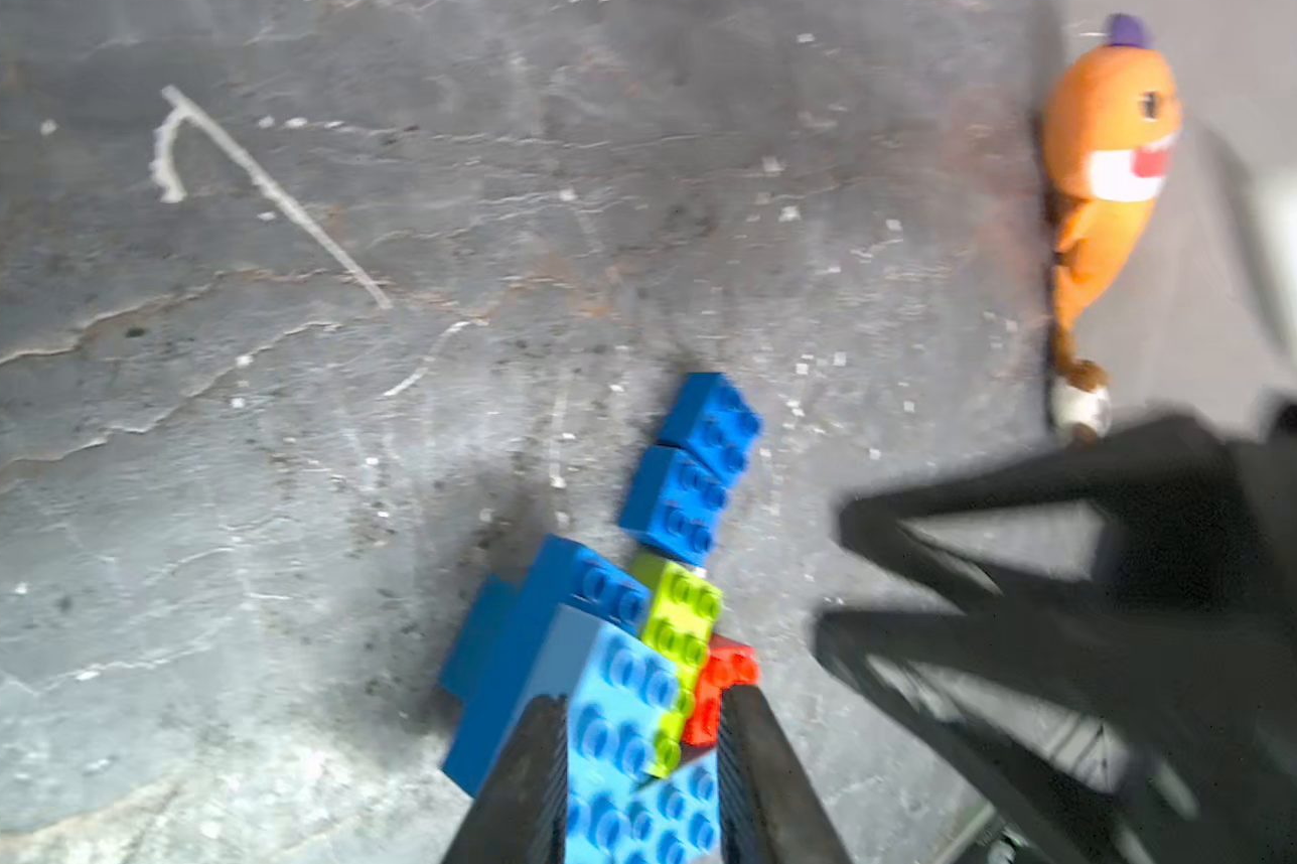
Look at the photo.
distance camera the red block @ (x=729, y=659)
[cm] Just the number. 26.2
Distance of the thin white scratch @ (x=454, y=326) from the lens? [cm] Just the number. 20.7
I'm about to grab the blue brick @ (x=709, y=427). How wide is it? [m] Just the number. 0.035
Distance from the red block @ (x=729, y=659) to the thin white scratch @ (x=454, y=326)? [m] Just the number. 0.159
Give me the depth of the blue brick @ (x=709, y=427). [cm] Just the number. 25.5
